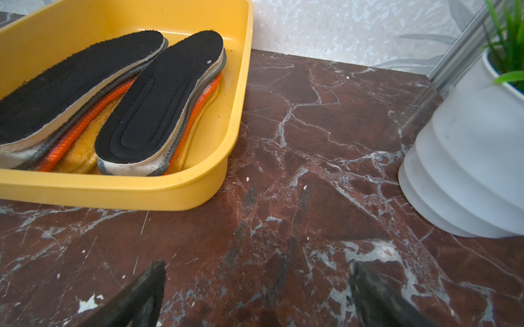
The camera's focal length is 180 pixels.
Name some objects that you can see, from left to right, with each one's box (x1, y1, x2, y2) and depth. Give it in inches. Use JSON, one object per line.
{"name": "black shoe insole", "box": [0, 31, 167, 152], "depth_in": 10.1}
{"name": "black shoe insole", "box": [95, 31, 226, 175], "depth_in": 6.9}

